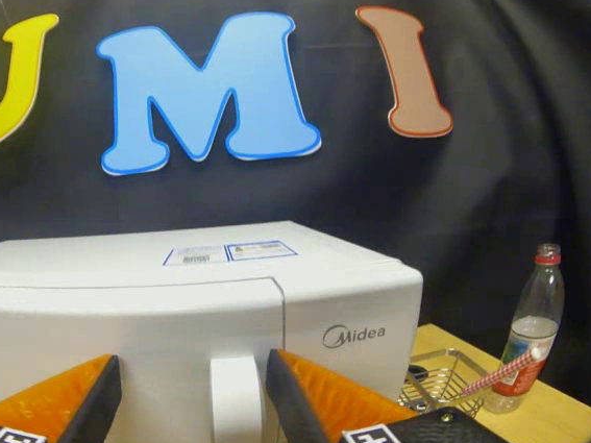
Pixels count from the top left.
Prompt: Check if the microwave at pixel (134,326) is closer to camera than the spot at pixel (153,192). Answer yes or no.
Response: Yes.

